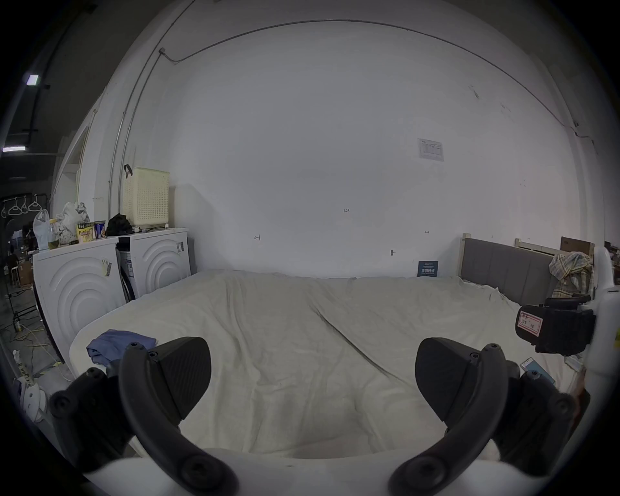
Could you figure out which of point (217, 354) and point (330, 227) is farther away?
point (330, 227)

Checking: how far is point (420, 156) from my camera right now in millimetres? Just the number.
1093

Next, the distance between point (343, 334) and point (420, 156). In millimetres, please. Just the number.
1312

